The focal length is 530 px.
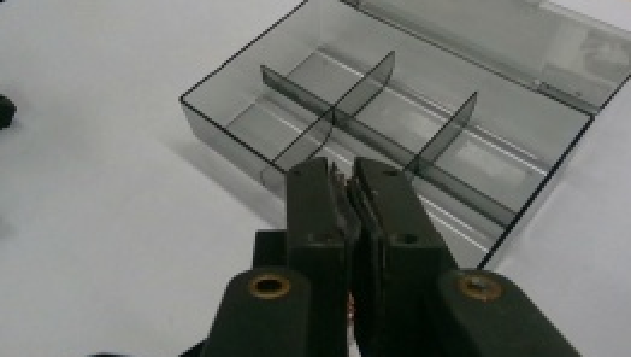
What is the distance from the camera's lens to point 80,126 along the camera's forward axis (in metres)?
0.348

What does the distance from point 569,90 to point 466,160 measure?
0.087 m

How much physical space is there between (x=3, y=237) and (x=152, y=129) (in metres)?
0.110

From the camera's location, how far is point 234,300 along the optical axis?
0.224 feet

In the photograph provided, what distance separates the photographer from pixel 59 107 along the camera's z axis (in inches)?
14.17

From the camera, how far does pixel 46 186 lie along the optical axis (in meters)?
0.322

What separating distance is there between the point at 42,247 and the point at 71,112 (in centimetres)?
10.5

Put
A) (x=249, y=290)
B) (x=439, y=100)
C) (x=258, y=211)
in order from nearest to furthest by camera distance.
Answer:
(x=249, y=290), (x=258, y=211), (x=439, y=100)

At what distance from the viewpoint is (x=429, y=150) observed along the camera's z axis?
0.292 meters

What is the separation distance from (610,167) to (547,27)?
11.7cm

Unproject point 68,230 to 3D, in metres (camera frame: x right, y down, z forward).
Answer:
(-0.145, 0.030, 0.302)

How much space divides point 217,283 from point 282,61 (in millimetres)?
153

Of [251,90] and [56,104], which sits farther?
[56,104]

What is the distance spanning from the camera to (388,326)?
79 mm

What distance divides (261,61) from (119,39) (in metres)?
0.138

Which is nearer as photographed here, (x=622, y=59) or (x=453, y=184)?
(x=453, y=184)

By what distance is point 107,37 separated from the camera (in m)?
0.400

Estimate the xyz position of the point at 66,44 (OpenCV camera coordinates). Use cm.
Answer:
(-19.5, -10.4, 39.9)

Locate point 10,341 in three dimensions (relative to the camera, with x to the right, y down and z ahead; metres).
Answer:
(-0.159, 0.085, 0.266)

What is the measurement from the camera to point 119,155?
0.331m

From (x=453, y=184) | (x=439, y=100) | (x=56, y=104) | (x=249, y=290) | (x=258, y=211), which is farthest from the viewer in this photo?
(x=56, y=104)

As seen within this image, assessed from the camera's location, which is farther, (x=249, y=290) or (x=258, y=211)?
(x=258, y=211)

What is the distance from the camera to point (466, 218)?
0.925 feet
